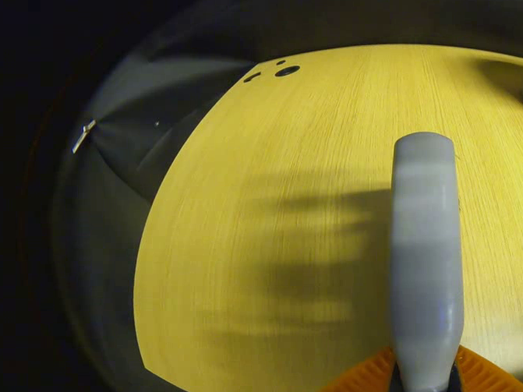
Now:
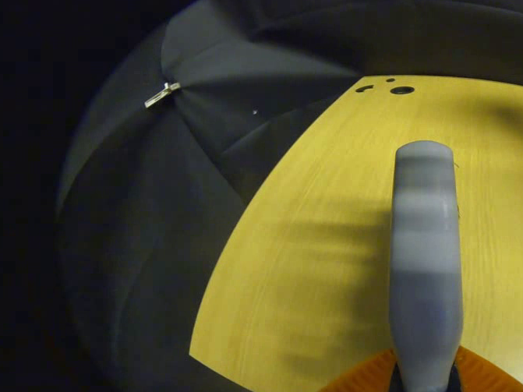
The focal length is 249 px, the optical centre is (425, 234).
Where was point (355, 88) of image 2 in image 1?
[244, 78]
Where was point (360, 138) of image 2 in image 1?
[233, 132]
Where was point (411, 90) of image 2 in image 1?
[297, 68]
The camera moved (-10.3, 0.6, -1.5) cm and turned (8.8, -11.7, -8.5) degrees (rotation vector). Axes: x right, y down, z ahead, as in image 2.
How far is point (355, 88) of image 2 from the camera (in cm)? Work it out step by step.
Match in image 1: (244, 78)
Lens distortion: too large to triangulate
Estimated depth ≈ 51.8 cm
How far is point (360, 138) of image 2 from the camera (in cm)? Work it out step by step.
Match in image 1: (233, 132)
Lens distortion: too large to triangulate
Estimated depth ≈ 36.3 cm
